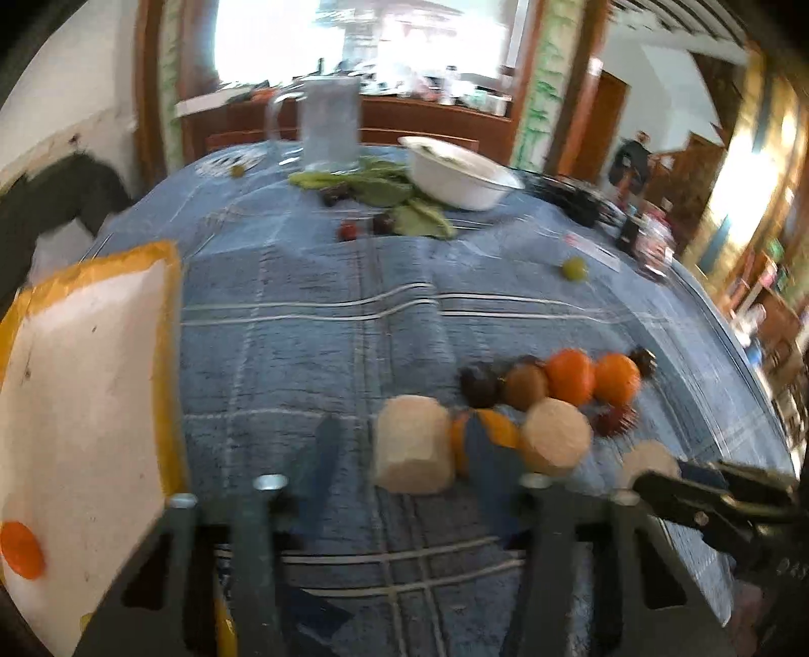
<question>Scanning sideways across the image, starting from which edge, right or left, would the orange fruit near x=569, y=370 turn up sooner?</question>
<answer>right</answer>
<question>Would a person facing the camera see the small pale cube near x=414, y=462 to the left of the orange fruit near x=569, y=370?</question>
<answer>no</answer>
